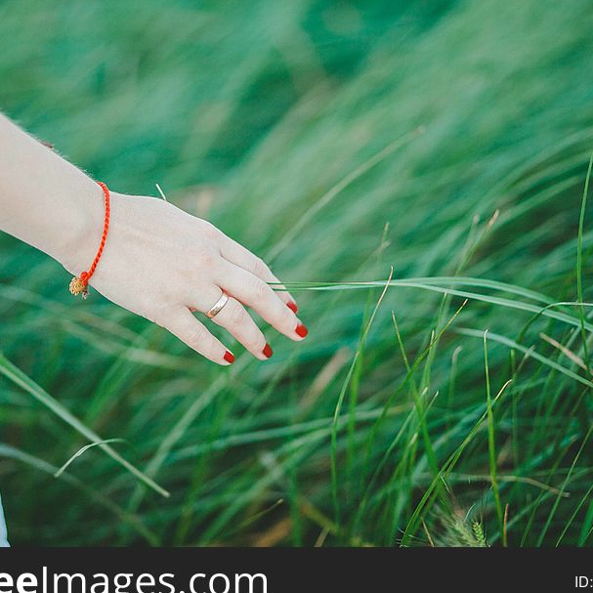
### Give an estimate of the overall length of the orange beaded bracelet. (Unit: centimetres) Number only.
7.3

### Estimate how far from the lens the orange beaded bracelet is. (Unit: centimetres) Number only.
61.3

